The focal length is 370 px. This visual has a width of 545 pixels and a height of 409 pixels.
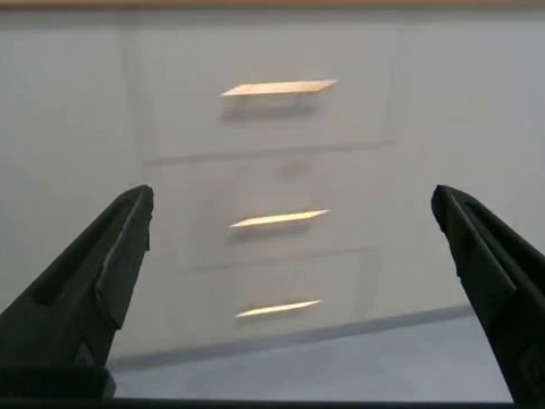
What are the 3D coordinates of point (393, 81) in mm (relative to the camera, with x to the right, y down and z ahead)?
(207, -211, 639)

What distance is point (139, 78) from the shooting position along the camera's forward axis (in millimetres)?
541

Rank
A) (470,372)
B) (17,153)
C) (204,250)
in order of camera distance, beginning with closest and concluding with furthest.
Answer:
(17,153) → (204,250) → (470,372)

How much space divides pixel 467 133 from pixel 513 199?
0.239m

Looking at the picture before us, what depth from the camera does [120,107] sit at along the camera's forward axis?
55.5 cm

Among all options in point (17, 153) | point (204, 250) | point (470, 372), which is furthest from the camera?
point (470, 372)

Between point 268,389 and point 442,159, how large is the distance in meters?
0.624

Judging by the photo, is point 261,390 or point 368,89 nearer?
point 368,89

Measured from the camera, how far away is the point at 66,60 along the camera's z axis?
507 millimetres

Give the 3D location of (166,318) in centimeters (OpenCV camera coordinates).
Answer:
(-22.6, 24.3, 78.8)

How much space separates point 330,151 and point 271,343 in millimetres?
518

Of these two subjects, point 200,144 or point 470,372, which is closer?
point 200,144

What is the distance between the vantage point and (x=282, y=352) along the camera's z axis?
3.015ft

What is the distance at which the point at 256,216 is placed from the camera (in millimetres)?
708

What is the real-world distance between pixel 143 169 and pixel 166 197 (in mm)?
62

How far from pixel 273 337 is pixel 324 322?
0.131 meters

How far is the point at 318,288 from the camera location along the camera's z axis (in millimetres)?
843

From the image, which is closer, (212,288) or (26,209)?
(26,209)

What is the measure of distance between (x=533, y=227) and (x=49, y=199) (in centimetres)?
104.6

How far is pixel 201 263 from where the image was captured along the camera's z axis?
0.733 meters

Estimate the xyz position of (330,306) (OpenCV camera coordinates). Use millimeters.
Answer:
(138, 241, 886)

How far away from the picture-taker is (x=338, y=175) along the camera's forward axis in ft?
2.318

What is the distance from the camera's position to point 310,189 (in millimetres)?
706
